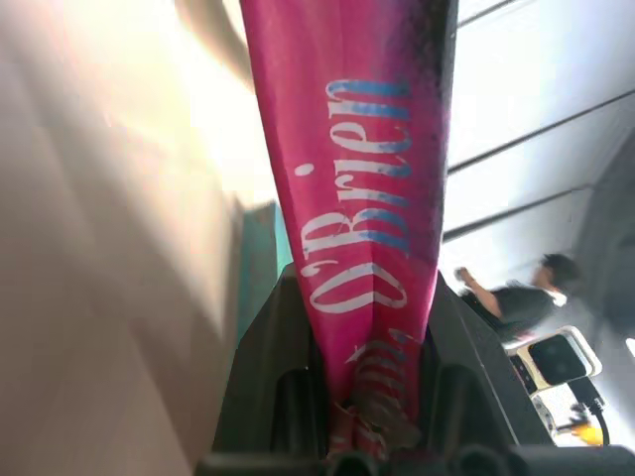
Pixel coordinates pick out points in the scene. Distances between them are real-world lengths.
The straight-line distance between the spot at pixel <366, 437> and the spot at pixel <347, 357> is 1.6cm.
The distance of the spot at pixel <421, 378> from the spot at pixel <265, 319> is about 2.7cm.
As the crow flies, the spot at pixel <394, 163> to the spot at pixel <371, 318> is 2.5cm.
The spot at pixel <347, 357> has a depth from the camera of 6.4cm.
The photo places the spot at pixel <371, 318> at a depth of 6.2cm.
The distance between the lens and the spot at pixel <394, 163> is 5.6cm.
